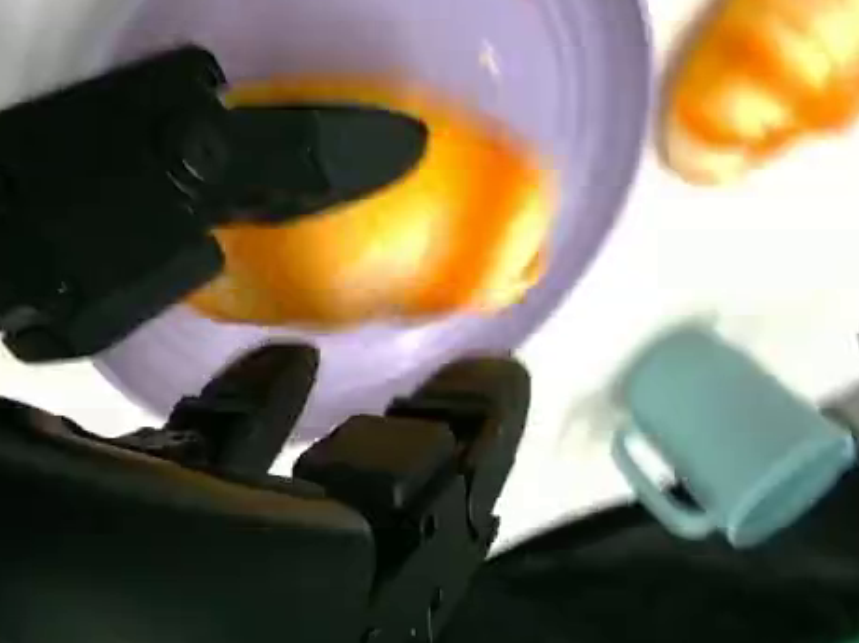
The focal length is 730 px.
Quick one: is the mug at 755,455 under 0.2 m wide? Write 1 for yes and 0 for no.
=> 1
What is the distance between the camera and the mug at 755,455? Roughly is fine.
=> 0.34 m
